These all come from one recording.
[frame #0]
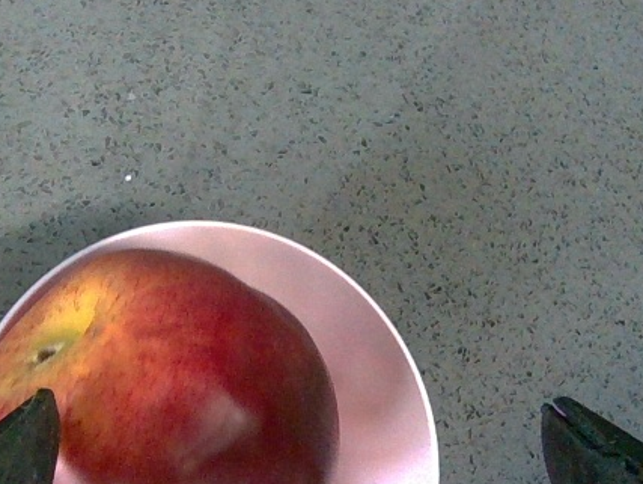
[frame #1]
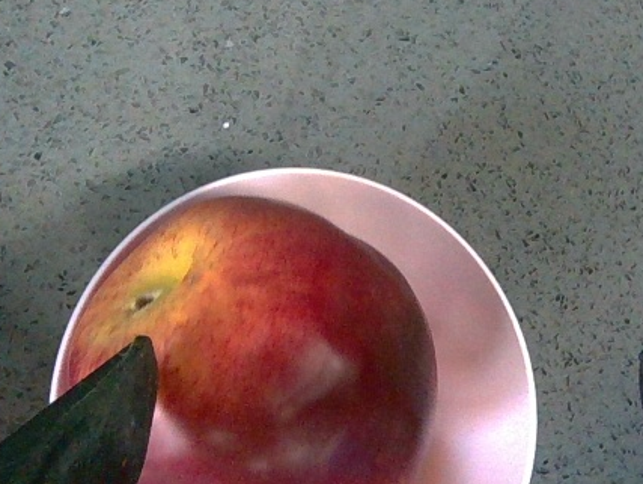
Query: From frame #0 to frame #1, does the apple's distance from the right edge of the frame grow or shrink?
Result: Shrink
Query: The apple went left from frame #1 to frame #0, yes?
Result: Yes
